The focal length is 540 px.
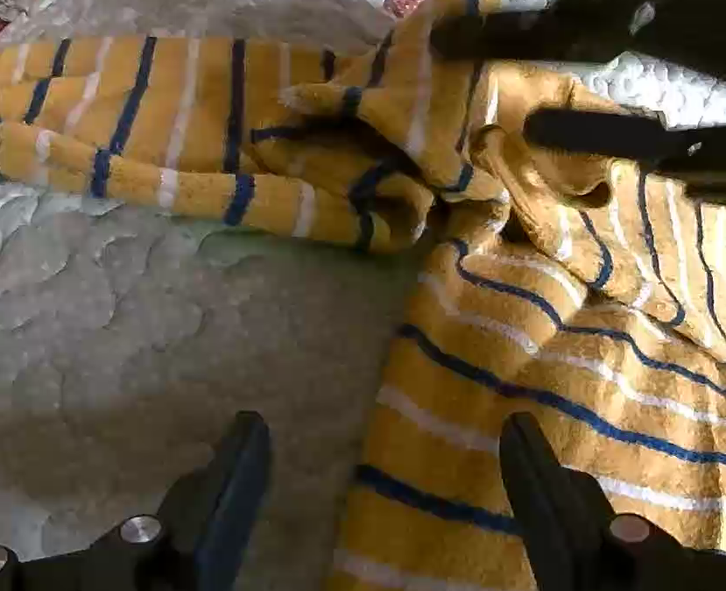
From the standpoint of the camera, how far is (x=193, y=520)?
0.263 ft

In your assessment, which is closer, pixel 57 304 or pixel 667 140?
pixel 57 304

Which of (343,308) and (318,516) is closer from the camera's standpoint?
(318,516)

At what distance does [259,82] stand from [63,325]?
0.431 feet

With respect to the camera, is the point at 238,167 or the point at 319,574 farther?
the point at 238,167

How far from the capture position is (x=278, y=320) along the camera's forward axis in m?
0.152

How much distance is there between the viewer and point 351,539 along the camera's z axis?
120mm

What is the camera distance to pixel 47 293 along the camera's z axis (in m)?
0.135

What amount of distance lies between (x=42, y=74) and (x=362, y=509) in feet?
0.676

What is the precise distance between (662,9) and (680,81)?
0.335 meters

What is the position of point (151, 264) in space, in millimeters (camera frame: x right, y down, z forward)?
(-63, -9, 150)

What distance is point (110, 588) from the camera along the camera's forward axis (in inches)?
2.47

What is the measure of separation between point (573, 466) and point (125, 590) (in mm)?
129

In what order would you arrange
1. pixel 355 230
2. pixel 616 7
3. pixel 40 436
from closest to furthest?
pixel 616 7 < pixel 40 436 < pixel 355 230

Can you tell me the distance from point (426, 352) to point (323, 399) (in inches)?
1.26

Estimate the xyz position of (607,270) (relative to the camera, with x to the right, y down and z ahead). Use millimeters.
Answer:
(98, -10, 201)

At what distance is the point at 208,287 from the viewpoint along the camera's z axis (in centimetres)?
15.2

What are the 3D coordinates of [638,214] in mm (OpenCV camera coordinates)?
(134, -39, 235)

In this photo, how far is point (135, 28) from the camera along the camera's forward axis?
0.741ft

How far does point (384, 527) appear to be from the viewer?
12.3 centimetres

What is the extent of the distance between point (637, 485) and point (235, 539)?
13.3 centimetres

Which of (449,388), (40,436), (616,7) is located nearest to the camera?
(616,7)

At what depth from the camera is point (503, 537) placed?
13.0 centimetres
